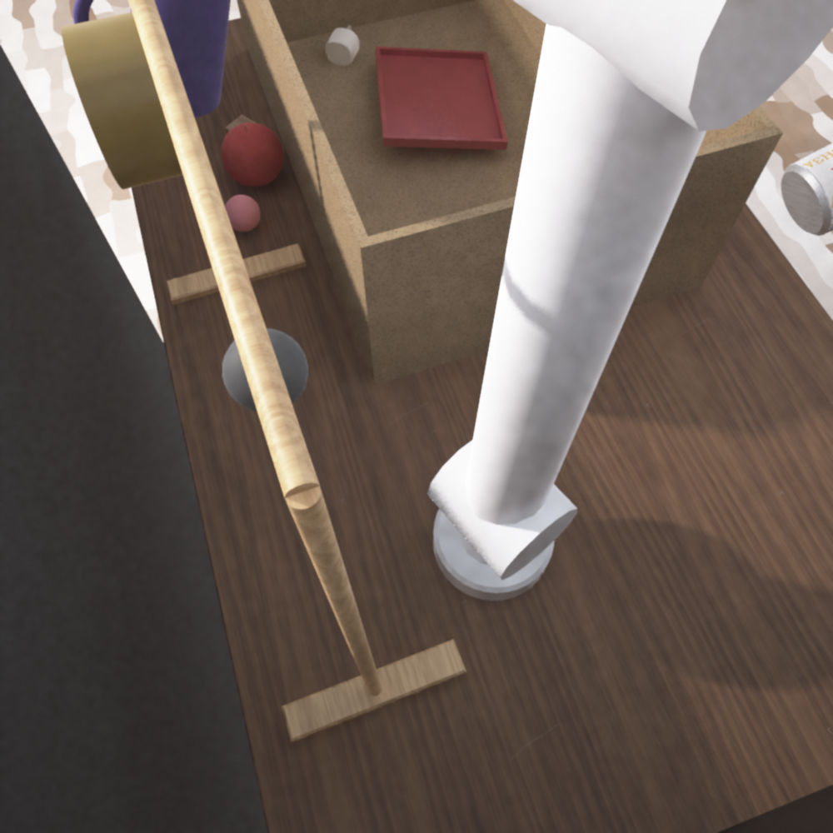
further back: pixel (450, 76) or the ball located at (242, 212): Pixel (450, 76)
the tray located at (438, 99) distance from lens: 0.980 m
dist the ball located at (242, 212) to pixel (344, 358): 0.222 m
the charger located at (342, 47) camera depth: 1.015 m
pixel (223, 95) distance from lens: 1.021 m
farther from lens, pixel (131, 735) or pixel (91, 96): Pixel (131, 735)
farther one between pixel (344, 358) and pixel (276, 117): Pixel (276, 117)
